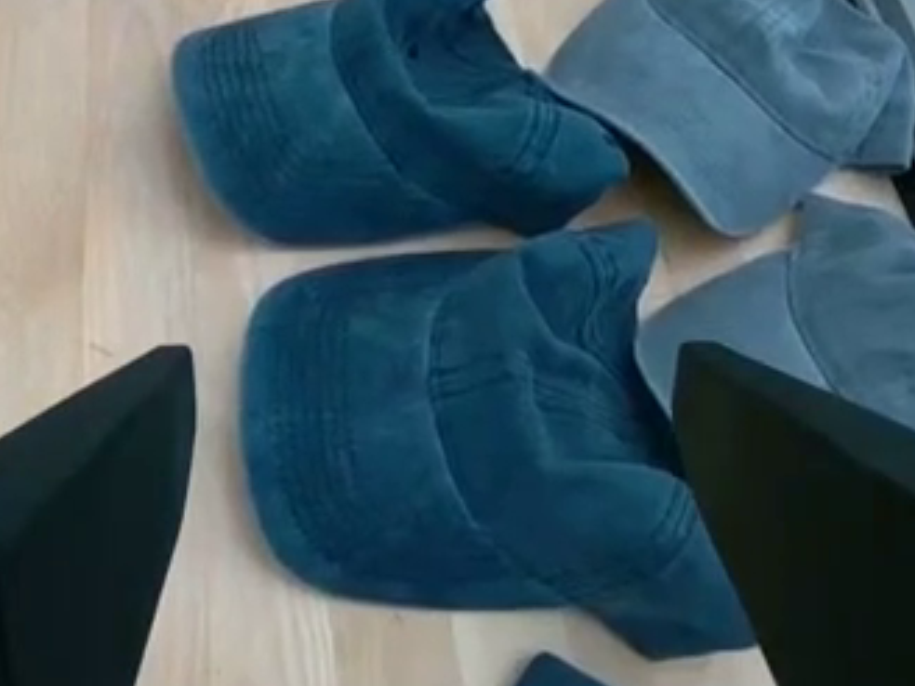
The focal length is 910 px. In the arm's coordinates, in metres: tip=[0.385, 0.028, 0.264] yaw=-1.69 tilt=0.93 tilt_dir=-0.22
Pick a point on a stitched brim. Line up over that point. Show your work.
Stitched brim: at (372, 531)
Going straight down, the gripper lands at: (270, 653)
Gap right in the image ≈ 0.034 m
Gap up in the image ≈ 0.039 m
Image right, in the arm's axes = (cos(yaw), sin(yaw)) = (cos(-1.69), sin(-1.69)) = (-0.119, -0.993)
Image up, in the arm's axes = (-sin(yaw), cos(yaw)) = (0.993, -0.119)
Move = gap right × image right + gap up × image up = 0.034 × (-0.119, -0.993) + 0.039 × (0.993, -0.119) = (0.035, -0.038) m
Target = tip + move = (0.385, 0.028) + (0.035, -0.038) = (0.420, -0.010) m
Length of the move = √(0.035² + (-0.038)²) = 0.052 m
Lined up already (within 0.02 m)? 0.052 ≥ 0.02, so no
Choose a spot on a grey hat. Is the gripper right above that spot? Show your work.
Grey hat: at (723, 62)
Going straight down, the gripper lands at: (270, 653)
Gap right in the image ≈ 0.216 m
Gap up in the image ≈ 0.275 m
Image right, in the arm's axes = (cos(yaw), sin(yaw)) = (cos(-1.69), sin(-1.69)) = (-0.119, -0.993)
Image up, in the arm's axes = (-sin(yaw), cos(yaw)) = (0.993, -0.119)
Move = gap right × image right + gap up × image up = 0.216 × (-0.119, -0.993) + 0.275 × (0.993, -0.119) = (0.247, -0.247) m
Target = tip + move = (0.385, 0.028) + (0.247, -0.247) = (0.632, -0.219) m
Length of the move = √(0.247² + (-0.247)²) = 0.349 m
Lined up (within 0.02 m)? 0.349 ≥ 0.02, so no
